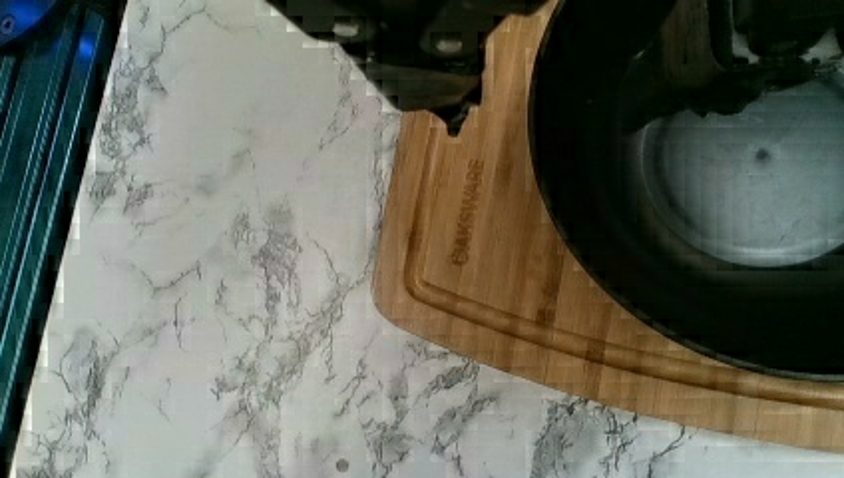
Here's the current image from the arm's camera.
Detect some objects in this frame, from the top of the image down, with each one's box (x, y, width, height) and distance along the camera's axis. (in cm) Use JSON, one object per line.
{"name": "black pan", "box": [529, 0, 315, 380], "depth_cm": 24.9}
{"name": "dark teal metal object", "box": [0, 2, 119, 470], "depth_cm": 39.9}
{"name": "wooden cutting board", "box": [372, 4, 472, 448], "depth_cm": 27.7}

